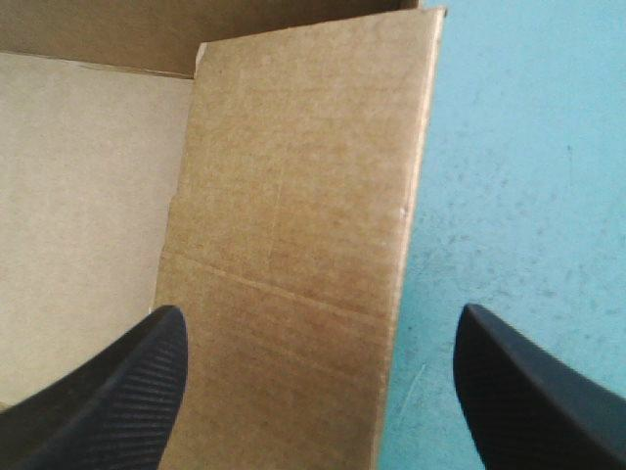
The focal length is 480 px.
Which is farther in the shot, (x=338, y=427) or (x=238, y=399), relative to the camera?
(x=238, y=399)

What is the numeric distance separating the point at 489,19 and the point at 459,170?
0.075 m

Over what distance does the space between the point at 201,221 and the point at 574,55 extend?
194mm

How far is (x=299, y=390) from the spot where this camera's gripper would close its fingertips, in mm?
18

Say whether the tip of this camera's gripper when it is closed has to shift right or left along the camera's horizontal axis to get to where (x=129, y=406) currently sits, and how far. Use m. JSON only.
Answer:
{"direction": "left", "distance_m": 0.035}

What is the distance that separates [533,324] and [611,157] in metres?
0.087

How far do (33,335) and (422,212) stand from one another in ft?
0.666

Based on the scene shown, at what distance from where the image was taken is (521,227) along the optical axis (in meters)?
0.232

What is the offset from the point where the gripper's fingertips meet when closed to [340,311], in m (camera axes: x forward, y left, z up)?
(0.002, -0.006, 0.006)

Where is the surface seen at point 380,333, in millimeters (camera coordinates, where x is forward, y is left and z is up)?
(117, -17, -29)

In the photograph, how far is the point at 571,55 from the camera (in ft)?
0.767

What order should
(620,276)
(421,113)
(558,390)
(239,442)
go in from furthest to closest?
(620,276) → (239,442) → (421,113) → (558,390)

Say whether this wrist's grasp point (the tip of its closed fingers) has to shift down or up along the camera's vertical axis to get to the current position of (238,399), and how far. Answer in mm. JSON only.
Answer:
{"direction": "down", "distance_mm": 23}

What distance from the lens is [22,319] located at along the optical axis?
0.806 feet

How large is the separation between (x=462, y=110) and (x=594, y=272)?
3.87 inches

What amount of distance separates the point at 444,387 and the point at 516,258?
0.070m

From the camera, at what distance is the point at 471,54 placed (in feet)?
0.779

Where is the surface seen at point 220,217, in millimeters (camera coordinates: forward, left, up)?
(158, 30, -2)

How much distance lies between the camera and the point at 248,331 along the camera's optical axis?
14.4cm

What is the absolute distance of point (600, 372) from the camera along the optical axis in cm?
22.6

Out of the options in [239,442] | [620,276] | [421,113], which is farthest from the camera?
[620,276]

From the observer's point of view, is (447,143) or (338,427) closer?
(338,427)

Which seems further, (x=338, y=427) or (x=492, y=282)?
(x=492, y=282)

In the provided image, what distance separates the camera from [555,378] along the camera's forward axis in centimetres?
8.5

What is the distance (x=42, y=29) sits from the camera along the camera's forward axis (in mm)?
215

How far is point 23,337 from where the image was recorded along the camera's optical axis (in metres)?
0.245

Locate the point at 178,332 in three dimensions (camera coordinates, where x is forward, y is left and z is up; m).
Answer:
(0.114, 0.032, -0.028)
